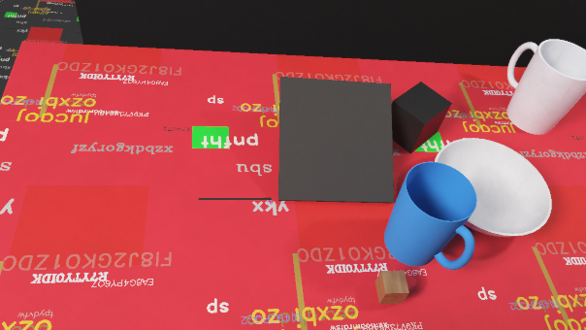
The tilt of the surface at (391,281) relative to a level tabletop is 0 deg.
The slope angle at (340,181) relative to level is 29 deg.
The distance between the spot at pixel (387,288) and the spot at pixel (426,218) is 8.8 cm.
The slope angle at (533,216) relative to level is 55 deg.
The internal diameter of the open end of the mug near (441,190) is 7.7 cm.
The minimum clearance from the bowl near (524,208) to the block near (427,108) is 3.5 cm.
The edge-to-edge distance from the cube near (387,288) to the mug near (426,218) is 2.4 cm.
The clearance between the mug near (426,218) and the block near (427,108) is 10.7 cm.
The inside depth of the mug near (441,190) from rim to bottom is 9.7 cm.
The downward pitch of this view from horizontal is 50 deg.
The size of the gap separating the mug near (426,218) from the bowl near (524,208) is 1.0 cm.
